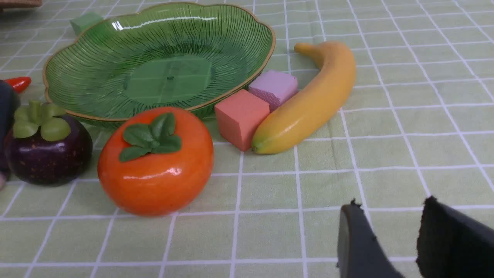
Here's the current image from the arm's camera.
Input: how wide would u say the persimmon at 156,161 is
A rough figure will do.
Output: I'd put it at 8 centimeters.
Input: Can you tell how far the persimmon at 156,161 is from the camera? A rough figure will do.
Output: 23 centimeters from the camera.
